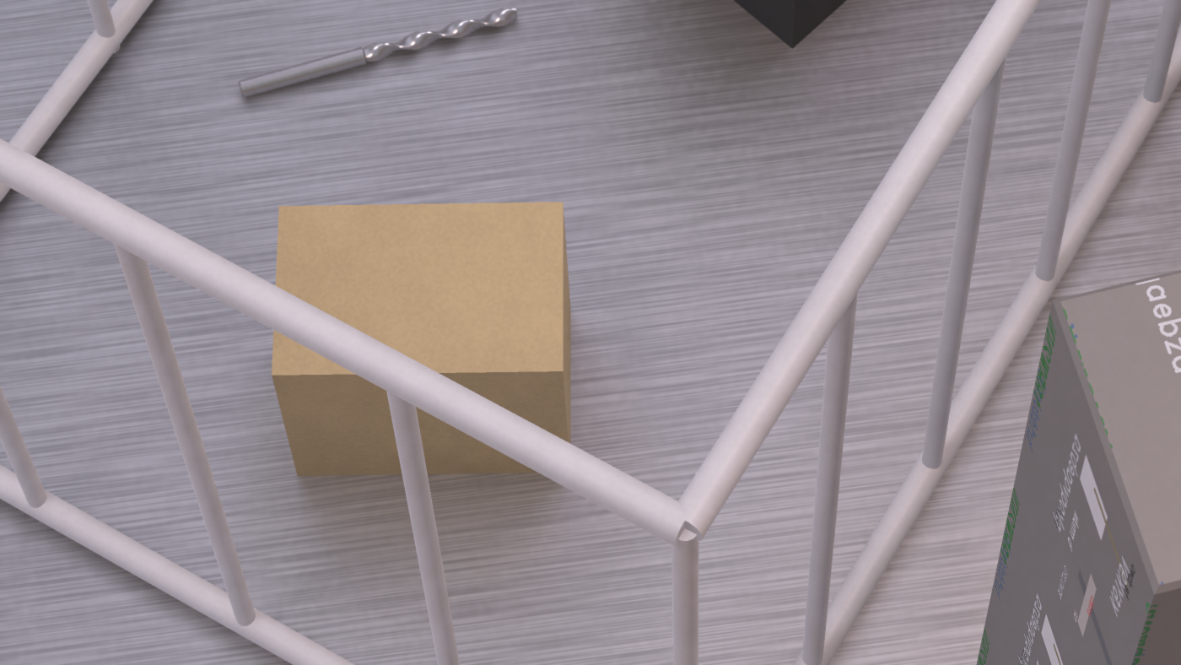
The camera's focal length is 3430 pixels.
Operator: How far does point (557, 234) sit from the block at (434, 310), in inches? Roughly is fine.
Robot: 1 inch
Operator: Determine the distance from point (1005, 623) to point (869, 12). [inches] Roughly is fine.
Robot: 7 inches
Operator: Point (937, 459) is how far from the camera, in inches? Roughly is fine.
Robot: 25 inches
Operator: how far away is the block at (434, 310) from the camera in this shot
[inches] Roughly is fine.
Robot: 24 inches
